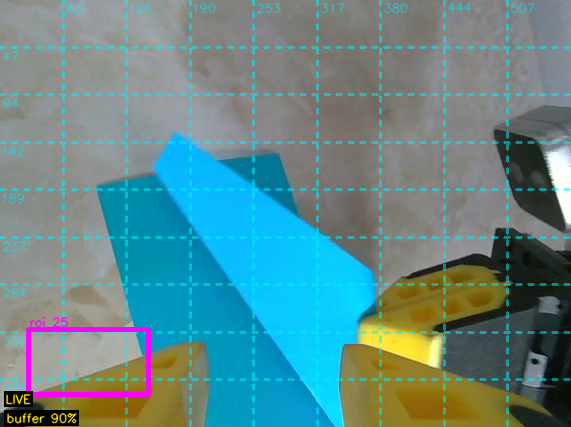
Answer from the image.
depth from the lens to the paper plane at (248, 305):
182 mm
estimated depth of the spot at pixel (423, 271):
200 mm
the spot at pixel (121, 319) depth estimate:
157 mm
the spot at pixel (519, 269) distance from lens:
178 mm
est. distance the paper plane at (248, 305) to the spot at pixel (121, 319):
54 mm
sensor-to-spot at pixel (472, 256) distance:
198 mm
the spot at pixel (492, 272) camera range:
179 mm
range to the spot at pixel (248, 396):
181 mm
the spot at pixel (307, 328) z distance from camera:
178 mm
